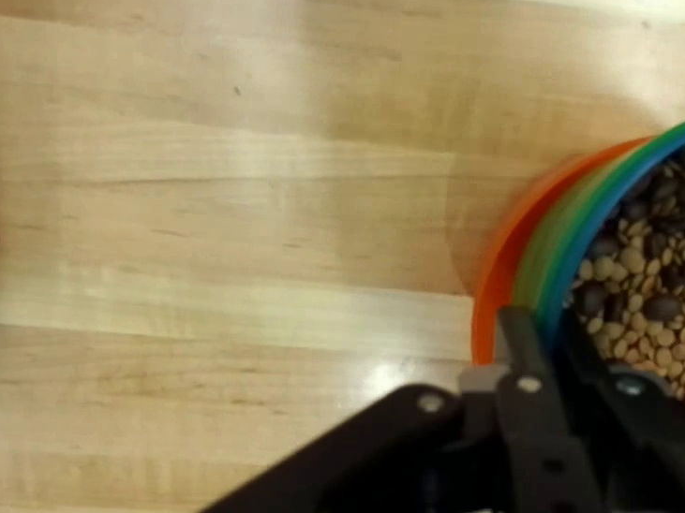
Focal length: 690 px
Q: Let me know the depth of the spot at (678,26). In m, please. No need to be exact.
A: 0.23 meters, roughly.
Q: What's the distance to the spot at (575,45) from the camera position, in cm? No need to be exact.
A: It's 23 centimeters away.
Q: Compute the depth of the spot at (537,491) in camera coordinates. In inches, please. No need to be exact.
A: 3 inches or so.
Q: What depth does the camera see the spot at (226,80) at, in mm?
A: The depth is 236 millimeters.
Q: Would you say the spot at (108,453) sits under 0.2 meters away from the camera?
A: nope
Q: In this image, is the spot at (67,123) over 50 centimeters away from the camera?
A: nope
